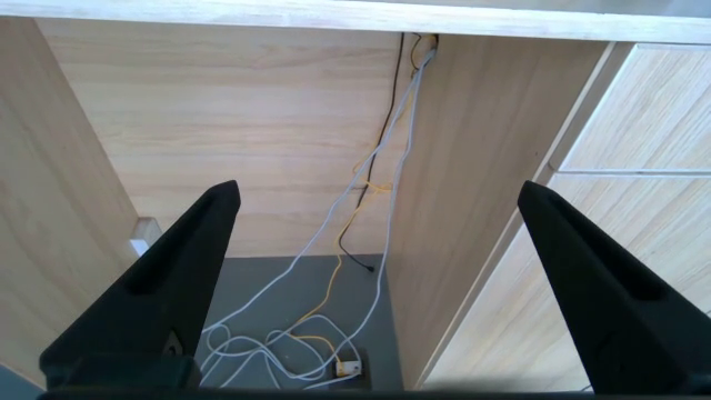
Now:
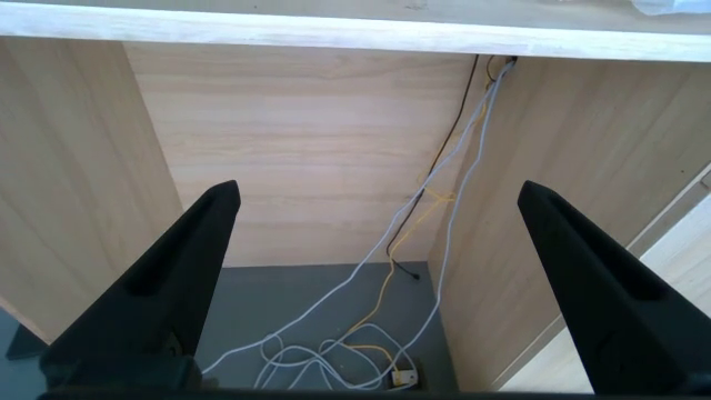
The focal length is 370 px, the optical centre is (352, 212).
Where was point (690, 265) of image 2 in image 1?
hidden
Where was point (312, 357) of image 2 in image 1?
[257, 347]
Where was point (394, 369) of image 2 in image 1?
[337, 359]
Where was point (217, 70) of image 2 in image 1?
[142, 60]
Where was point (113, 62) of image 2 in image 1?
[30, 50]
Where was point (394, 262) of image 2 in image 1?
[347, 254]
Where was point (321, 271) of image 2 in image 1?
[275, 263]
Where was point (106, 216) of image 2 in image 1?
[19, 201]
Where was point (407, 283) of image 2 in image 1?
[360, 276]
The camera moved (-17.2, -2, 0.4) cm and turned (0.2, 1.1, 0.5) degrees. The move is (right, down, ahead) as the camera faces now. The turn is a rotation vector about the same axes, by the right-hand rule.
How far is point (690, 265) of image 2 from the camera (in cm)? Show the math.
Match in image 1: hidden, so can't triangulate
Depth ≈ 46.6 cm
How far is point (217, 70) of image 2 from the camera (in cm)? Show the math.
Match in image 1: (142, 60)
Lens distortion: small
With the camera's turn undone = (142, 60) rotated by (-0.2, -1.1, -0.5) degrees = (131, 62)
Shift in x = 131 − 217 = -86 px
Pixels from centre = 131 − 352 = -221 px
Depth = (focal length × move right − pixels from centre × move ahead) ÷ shift = (370 × (-17.2) − (-221) × 0.4) ÷ (-86) = (-6364 − (-88.4)) ÷ (-86) = -6275.6 ÷ (-86) = 73.0 cm
